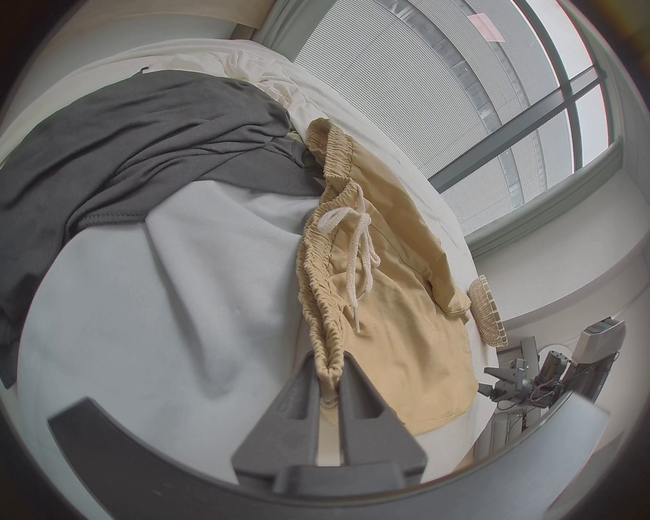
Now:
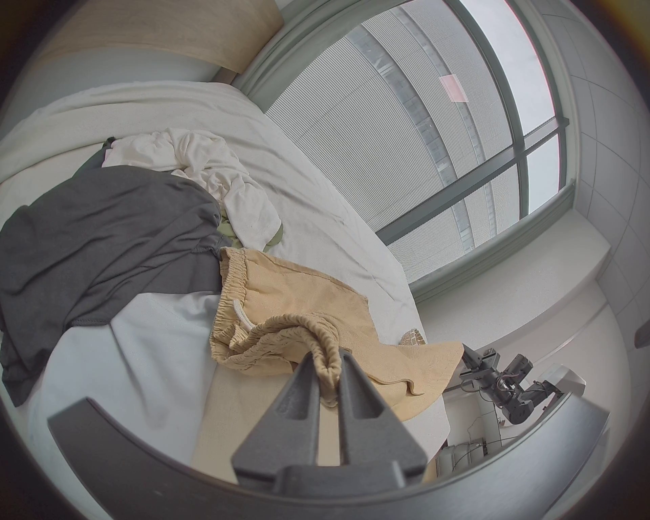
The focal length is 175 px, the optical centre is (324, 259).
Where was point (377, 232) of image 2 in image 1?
[428, 179]
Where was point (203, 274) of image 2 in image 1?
[281, 176]
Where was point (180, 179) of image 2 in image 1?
[239, 81]
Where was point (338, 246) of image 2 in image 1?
[402, 182]
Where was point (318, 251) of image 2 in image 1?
hidden
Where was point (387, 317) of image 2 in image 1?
[455, 262]
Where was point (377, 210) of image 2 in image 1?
[427, 155]
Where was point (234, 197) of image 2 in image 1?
[297, 109]
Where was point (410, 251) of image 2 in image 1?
[465, 200]
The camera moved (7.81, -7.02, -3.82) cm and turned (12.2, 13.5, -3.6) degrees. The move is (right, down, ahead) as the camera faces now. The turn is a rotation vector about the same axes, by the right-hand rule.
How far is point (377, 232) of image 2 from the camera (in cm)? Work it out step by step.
Match in image 1: (428, 179)
Lens distortion: too large to triangulate
Depth ≈ 157.3 cm
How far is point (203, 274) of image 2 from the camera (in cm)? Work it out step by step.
Match in image 1: (281, 176)
Lens distortion: too large to triangulate
Depth ≈ 19.1 cm
